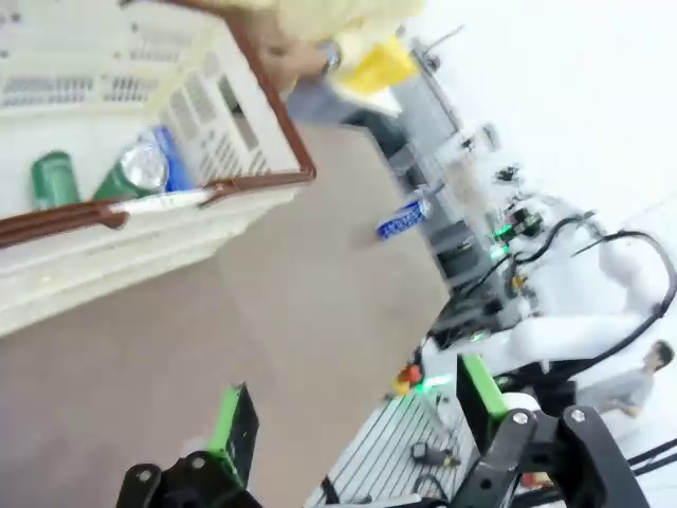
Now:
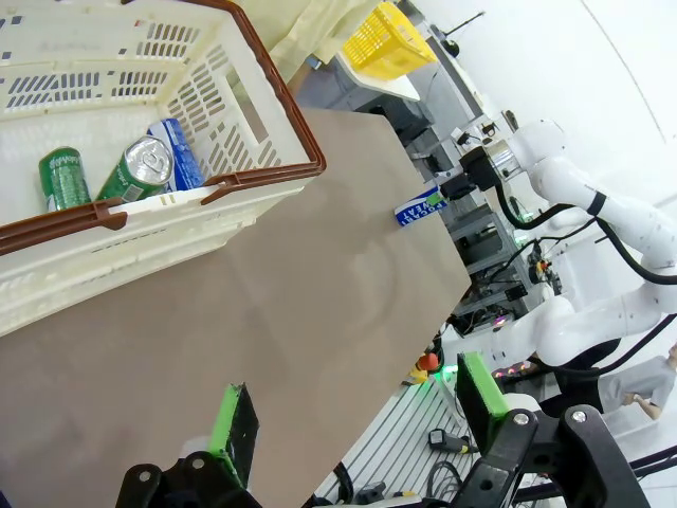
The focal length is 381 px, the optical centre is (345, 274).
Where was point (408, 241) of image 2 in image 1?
[391, 254]
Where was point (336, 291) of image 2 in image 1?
[322, 302]
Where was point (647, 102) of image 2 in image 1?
[625, 116]
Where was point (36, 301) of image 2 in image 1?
[27, 303]
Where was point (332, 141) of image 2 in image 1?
[316, 154]
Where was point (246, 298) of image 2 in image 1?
[234, 308]
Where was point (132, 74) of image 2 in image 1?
[125, 80]
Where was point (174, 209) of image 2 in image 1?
[172, 211]
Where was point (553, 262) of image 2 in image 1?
[529, 278]
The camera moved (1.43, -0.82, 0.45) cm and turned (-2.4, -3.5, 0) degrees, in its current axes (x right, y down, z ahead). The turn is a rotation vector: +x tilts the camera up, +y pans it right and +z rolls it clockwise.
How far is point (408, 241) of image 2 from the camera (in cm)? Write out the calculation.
Same point in image 1: (391, 254)
Lens distortion: small
Without the rotation = (391, 254) rotated by (2.4, 3.5, 0) degrees = (415, 238)
Disparity in x = 415 - 408 = 7 px, too small to triangulate
Estimated depth ~ 93.7 cm
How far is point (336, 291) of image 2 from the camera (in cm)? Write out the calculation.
Same point in image 1: (322, 302)
Lens distortion: small
Without the rotation = (322, 302) rotated by (2.4, 3.5, 0) degrees = (345, 286)
Disparity in x = 345 - 336 = 9 px, too small to triangulate
Estimated depth ~ 65.7 cm
